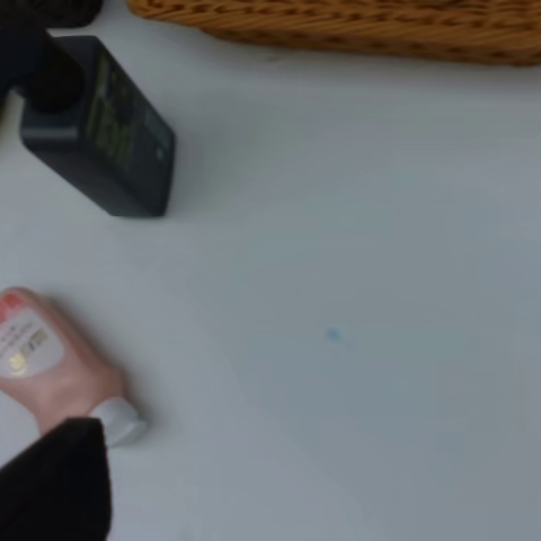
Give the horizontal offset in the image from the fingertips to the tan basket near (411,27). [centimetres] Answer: Around 4.6 cm to the right.
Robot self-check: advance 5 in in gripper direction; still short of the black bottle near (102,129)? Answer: yes
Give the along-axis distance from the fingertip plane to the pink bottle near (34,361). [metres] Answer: 0.233 m along the approach axis.
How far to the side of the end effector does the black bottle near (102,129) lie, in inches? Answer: About 4.6 in to the left.
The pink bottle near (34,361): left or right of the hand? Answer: Left, no doubt.
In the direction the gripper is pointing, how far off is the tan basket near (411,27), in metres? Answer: That'd be 0.299 m.
